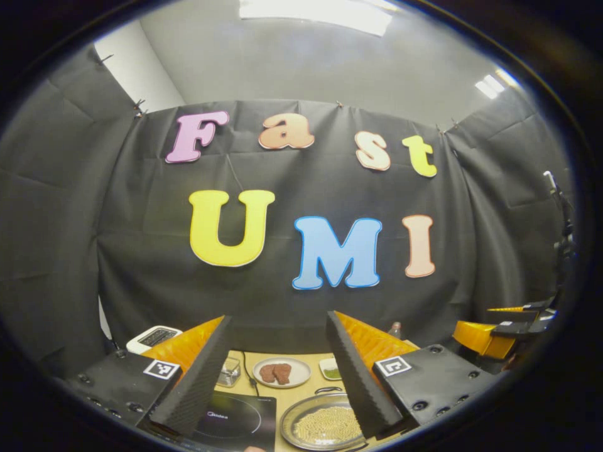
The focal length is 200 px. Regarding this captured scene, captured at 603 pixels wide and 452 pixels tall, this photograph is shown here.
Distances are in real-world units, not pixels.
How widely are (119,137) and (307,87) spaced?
2.235 meters

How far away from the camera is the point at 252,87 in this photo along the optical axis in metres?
1.990

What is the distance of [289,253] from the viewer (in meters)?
0.770

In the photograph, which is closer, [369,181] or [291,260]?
[291,260]

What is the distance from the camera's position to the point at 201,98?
2118mm

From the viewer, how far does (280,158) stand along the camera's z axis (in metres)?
0.848

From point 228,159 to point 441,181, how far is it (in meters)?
1.159

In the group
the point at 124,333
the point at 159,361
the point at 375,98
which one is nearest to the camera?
the point at 159,361

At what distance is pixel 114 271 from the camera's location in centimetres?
61.3

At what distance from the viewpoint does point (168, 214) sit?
28.25 inches

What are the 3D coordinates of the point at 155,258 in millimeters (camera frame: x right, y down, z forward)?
(-610, 156, 674)

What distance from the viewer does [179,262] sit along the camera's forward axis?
2.274 feet

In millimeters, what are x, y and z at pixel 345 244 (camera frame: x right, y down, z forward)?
(184, 85, 810)

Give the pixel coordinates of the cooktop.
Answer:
(233, 420)

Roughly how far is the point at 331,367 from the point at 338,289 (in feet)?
1.246

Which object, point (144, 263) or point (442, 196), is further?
point (442, 196)

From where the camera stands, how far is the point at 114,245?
0.627m

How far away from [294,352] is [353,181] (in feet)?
2.995
